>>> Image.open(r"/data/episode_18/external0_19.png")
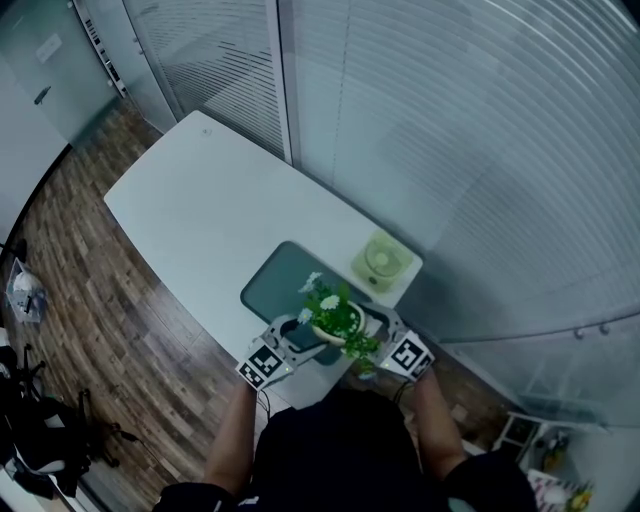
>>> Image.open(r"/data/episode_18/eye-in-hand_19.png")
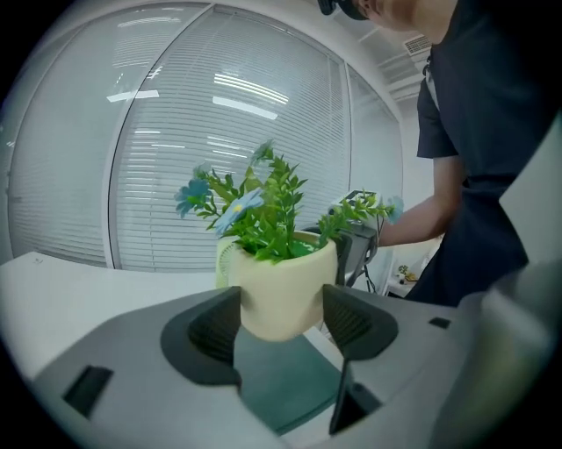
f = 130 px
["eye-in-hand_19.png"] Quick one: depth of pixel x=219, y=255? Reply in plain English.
34cm from the camera.
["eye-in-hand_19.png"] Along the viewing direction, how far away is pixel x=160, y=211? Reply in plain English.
About 36cm.
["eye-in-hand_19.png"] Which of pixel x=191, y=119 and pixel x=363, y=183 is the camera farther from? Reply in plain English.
Pixel x=363, y=183 is the farther one.
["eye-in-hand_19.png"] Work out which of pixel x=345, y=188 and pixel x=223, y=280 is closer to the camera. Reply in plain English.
Going with pixel x=223, y=280.
